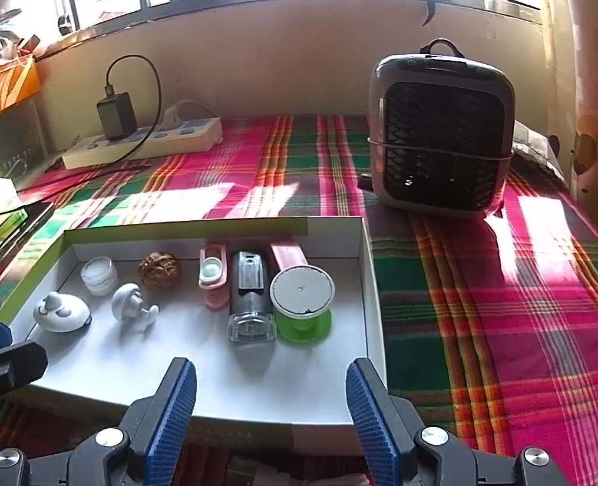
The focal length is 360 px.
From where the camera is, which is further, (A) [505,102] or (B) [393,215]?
(B) [393,215]

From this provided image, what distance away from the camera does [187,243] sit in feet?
0.842

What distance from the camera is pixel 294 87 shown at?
1.741 feet

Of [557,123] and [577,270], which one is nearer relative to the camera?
[577,270]

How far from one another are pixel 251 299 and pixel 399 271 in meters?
0.108

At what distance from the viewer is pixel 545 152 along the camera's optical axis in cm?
35.6

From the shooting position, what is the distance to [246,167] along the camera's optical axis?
0.406 m

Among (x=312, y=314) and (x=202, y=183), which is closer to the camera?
(x=312, y=314)

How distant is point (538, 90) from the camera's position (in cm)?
47.0

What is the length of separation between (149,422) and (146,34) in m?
0.595

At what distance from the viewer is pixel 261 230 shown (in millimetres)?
246

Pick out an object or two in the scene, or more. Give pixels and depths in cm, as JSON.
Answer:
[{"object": "green spool", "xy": [303, 301], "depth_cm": 18.4}]

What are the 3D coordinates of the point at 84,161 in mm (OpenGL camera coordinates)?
(-322, 132, -475)

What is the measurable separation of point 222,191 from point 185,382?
0.903 feet

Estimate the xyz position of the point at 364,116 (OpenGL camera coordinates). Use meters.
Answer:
(0.104, 0.197, -0.537)

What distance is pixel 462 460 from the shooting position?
6.4 cm

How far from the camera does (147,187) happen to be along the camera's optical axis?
381 mm

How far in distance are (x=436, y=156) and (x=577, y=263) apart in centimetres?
15.5
